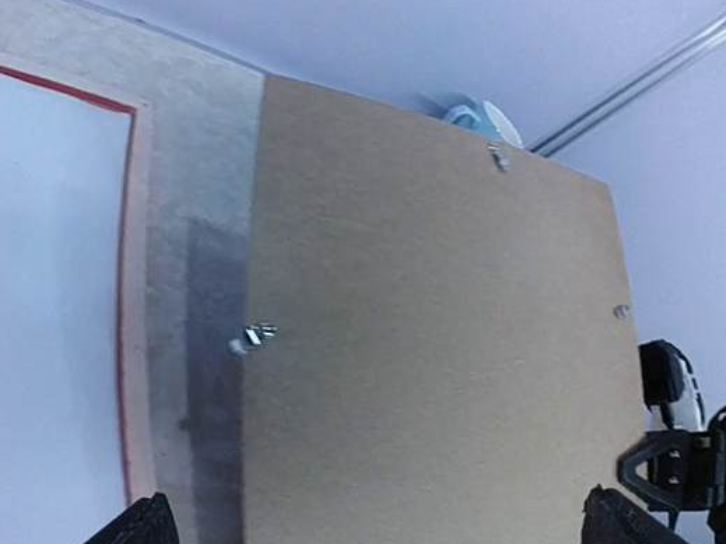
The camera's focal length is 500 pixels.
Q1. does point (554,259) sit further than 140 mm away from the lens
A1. Yes

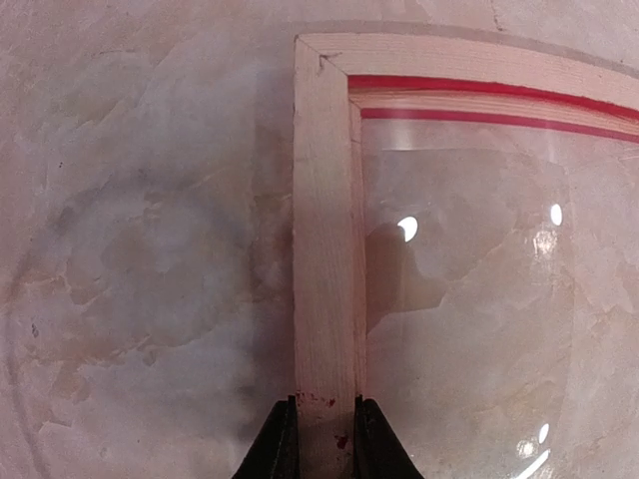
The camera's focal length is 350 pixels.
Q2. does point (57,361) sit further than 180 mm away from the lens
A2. No

